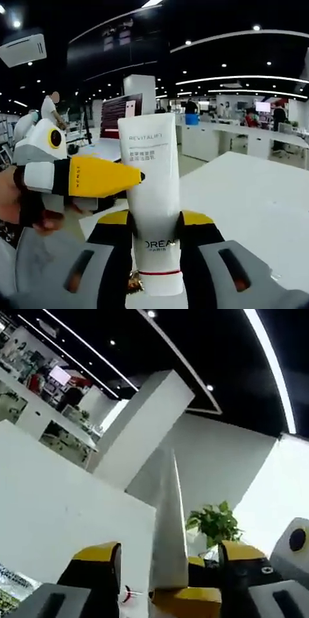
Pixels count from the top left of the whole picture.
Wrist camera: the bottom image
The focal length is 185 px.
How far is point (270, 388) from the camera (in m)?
2.182
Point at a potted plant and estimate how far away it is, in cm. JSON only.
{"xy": [215, 522], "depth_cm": 108.1}
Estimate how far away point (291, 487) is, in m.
2.165
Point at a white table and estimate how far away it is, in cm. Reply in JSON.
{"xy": [10, 501], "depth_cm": 34.8}
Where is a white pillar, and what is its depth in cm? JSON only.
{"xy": [141, 425], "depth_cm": 293.6}
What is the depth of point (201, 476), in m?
3.124
